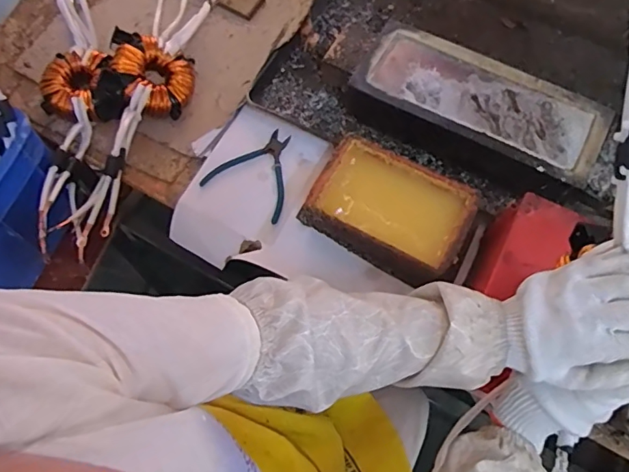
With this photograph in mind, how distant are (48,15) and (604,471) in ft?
5.32

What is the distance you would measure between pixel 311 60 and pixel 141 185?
0.34 m

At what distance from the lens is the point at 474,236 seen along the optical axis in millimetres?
696

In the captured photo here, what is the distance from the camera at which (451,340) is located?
41.8 cm

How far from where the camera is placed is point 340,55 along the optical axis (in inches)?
28.60

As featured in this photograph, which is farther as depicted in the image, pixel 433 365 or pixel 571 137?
pixel 571 137

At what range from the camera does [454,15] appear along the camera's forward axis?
856 mm

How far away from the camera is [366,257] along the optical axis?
681mm

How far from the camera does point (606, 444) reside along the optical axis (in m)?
0.63

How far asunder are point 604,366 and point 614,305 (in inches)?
2.00

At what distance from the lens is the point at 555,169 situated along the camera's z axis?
0.65m

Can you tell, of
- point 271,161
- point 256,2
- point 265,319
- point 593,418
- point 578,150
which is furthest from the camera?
point 256,2

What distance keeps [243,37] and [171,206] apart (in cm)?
33.3

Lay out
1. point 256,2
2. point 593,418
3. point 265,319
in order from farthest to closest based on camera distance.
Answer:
point 256,2 > point 593,418 > point 265,319

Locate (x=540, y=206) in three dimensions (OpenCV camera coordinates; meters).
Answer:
(0.269, -0.035, 0.593)

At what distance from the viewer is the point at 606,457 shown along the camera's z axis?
1297 millimetres

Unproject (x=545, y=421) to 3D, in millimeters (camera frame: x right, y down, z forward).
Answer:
(215, 172, 464)

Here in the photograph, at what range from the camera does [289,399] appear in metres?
0.41

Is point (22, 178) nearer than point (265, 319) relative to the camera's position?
No

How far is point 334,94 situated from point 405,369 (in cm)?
48.5

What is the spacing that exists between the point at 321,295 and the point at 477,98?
41.5 cm

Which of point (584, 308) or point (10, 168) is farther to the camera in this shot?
point (10, 168)

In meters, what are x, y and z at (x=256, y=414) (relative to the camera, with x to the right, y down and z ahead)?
(-0.071, 0.219, 0.614)
